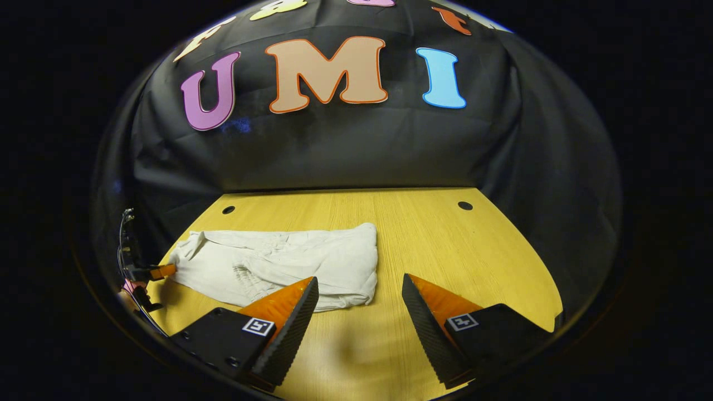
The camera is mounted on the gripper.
Work out how far point (225, 249) is from the camera's viewpoint. I need it in inches.
14.8

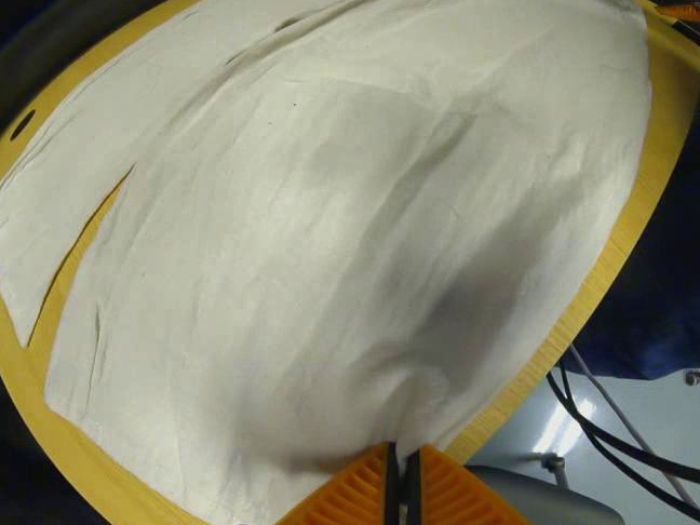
Work out how far point (317, 408) is from the camera's viewpoint. I need it in inches.
5.2

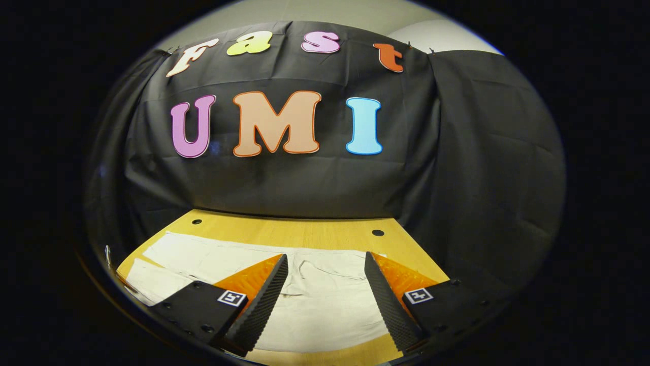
Work out how far point (354, 174) is from the camera's viewpoint. I need it in inches.
25.9

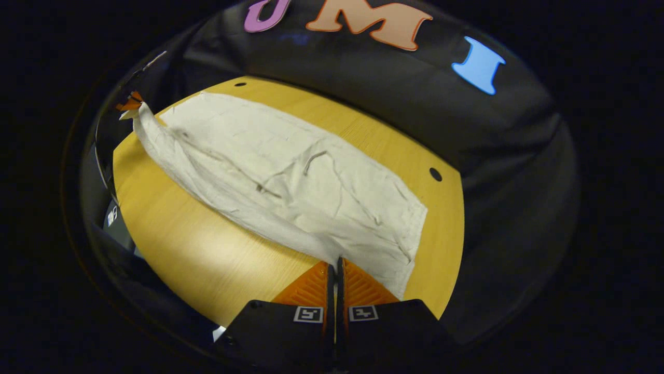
Work out how far point (226, 129) is from the camera's viewpoint. I need it in inches.
12.1

